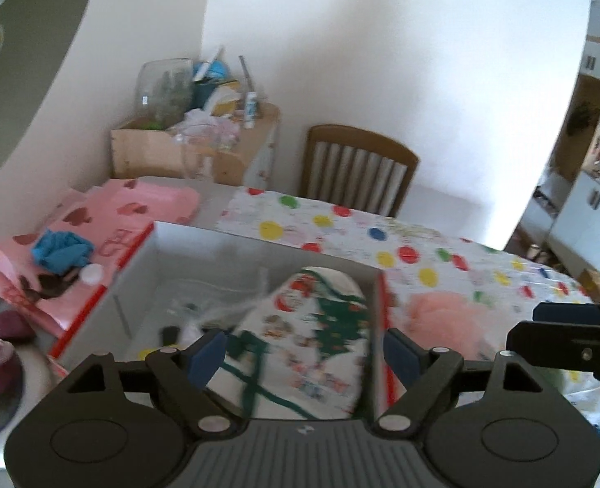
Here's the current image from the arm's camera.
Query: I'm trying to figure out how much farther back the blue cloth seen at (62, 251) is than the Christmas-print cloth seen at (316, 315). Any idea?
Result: 6.5 cm
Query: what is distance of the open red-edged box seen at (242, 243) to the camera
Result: 33.5 cm
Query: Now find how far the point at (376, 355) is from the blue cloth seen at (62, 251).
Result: 43.0 cm
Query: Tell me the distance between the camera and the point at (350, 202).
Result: 128.3 cm
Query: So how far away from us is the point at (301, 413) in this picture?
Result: 21.4 cm
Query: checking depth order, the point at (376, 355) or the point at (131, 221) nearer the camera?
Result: the point at (376, 355)
